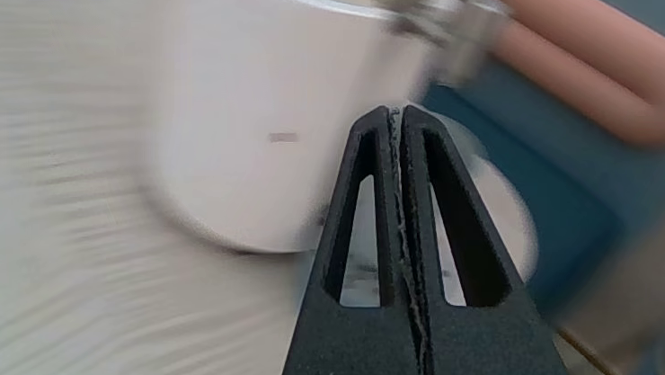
The distance from the camera to pixel x=19, y=291 is 42.6 cm.
Relative to the camera, pixel x=283, y=273 sits at a depth of 50.6 cm.
Checking pixel x=656, y=81 against pixel x=174, y=341, the one with less depth is pixel x=174, y=341.
Of pixel x=593, y=312 and pixel x=160, y=186, the one in front from the camera's view is pixel x=160, y=186.
